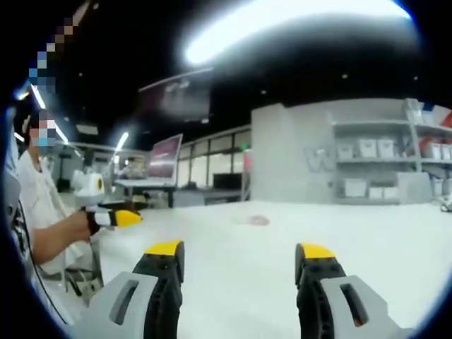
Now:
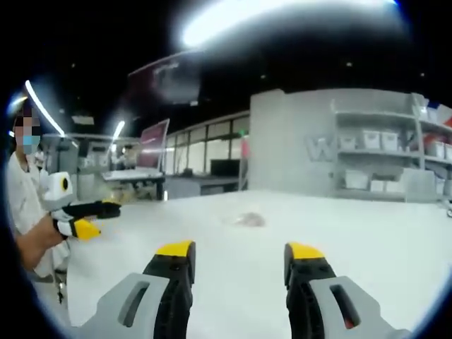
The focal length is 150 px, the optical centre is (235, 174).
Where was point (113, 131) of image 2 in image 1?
[116, 143]
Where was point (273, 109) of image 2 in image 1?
[273, 122]
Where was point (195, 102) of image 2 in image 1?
[206, 120]
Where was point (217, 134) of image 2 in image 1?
[219, 148]
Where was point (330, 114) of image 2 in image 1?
[327, 126]
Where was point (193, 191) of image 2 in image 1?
[197, 202]
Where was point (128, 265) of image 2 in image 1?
hidden
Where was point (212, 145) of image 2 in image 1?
[215, 159]
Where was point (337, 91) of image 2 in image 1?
[335, 102]
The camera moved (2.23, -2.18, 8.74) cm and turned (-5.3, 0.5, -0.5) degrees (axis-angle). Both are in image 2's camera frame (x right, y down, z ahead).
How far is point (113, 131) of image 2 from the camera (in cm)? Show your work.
Match in image 1: (116, 143)
Lens distortion: too large to triangulate
Depth by eye ~ 353.8 cm
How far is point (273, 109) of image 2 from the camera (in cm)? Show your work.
Match in image 1: (273, 122)
Lens distortion: too large to triangulate
Depth by eye ~ 300.2 cm
